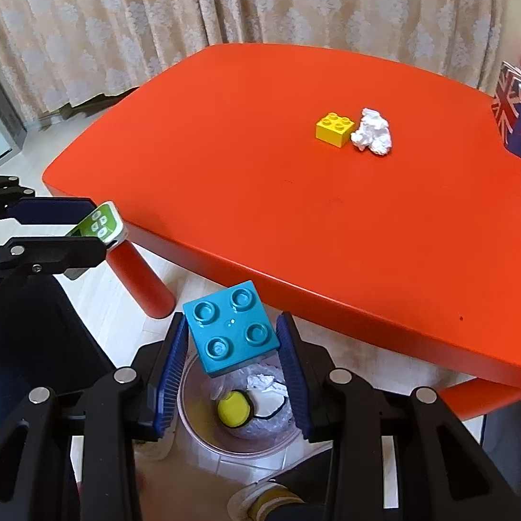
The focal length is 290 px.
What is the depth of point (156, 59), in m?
1.162
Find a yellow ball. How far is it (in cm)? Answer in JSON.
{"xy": [233, 410], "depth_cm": 49.9}
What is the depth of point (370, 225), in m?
0.222
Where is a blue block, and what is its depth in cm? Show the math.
Pixel: (230, 329)
Edges: (194, 343), (266, 315)
Apparent size = √((266 − 194)² + (343 − 315)²) = 77 px
Real size ≈ 3.1 cm
Depth = focal length × real size ÷ apparent size = 290 × 3.1 ÷ 77 = 11.7 cm
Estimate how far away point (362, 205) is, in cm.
23.5
